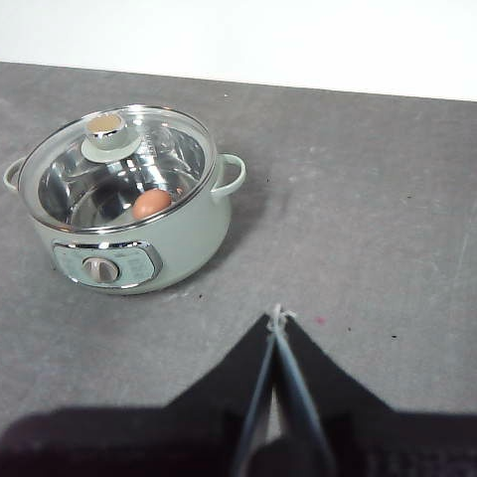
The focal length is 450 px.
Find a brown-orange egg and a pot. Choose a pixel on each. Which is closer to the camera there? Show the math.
Brown-orange egg: pixel (151, 203), depth ≈ 58.6 cm
Pot: pixel (123, 239), depth ≈ 48.3 cm
Comparison: 48.3 < 58.6
Answer: pot
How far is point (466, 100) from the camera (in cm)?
82.9
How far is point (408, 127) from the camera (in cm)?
78.3
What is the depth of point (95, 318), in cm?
55.9
